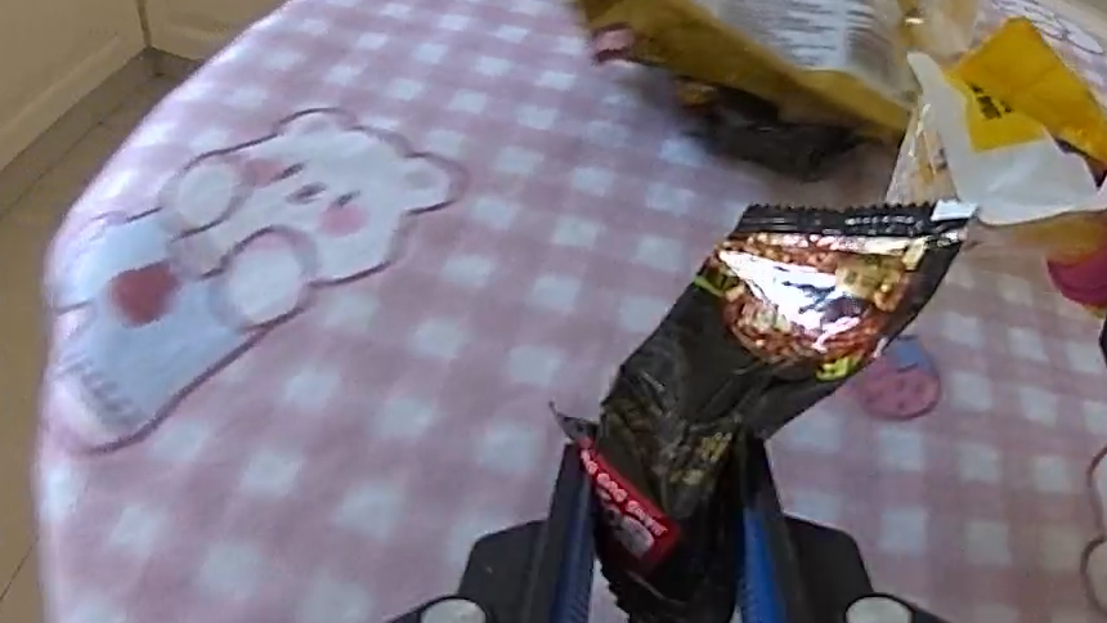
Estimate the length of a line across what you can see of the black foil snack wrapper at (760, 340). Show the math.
Physical size ≈ 6.9 cm
Edges: (609, 584), (842, 209)
Size in the image = √((842 − 609)² + (584 − 209)²) = 441 px
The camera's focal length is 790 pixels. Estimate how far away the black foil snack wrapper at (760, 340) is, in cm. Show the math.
Depth = focal length × physical size ÷ size in the image = 790 × 6.9 ÷ 441 = 12.4 cm
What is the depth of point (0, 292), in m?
0.91
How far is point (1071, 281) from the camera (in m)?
0.15
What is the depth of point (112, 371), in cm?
16.2
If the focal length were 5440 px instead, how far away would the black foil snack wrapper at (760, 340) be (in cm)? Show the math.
Depth = focal length × physical size ÷ size in the image = 5440 × 6.9 ÷ 441 = 85.1 cm
